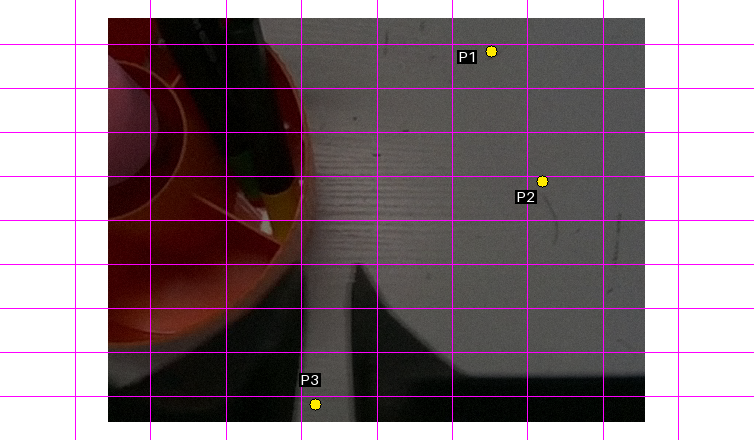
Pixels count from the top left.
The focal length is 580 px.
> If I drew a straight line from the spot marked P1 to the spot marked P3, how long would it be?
0.226 meters
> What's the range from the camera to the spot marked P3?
0.306 meters
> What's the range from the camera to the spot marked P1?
0.345 meters
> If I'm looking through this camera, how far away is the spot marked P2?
0.333 meters
